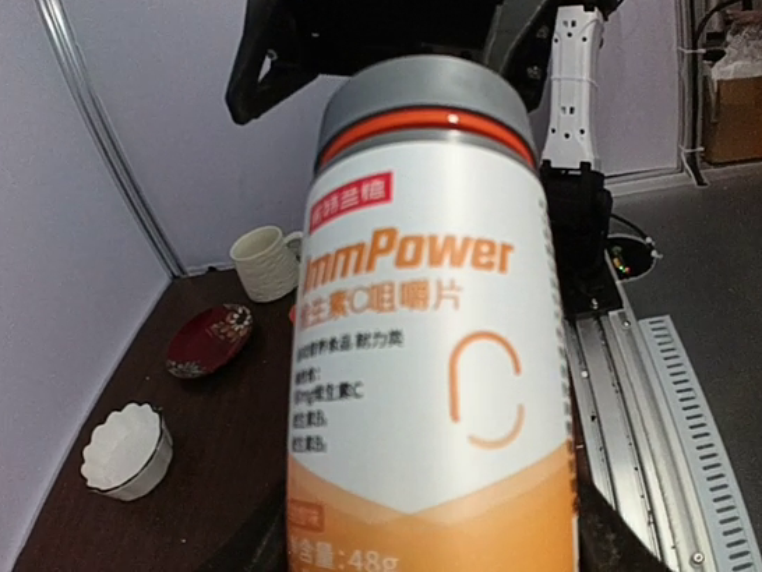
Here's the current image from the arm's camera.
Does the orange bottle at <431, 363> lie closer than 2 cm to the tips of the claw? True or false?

false

